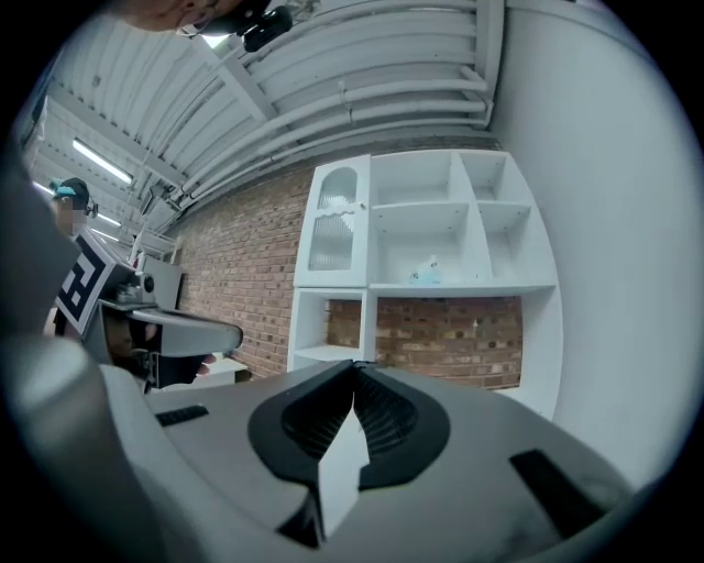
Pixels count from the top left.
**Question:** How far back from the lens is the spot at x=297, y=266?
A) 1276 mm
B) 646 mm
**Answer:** B

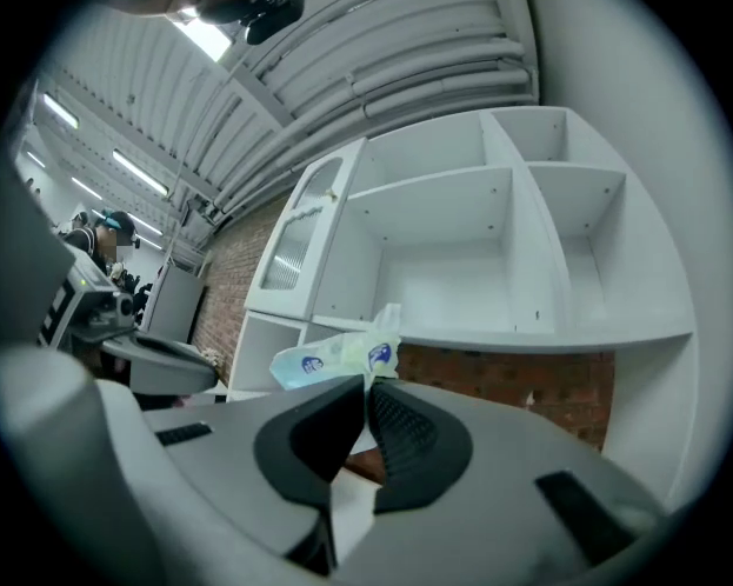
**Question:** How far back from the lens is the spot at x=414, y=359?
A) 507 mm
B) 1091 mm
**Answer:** A

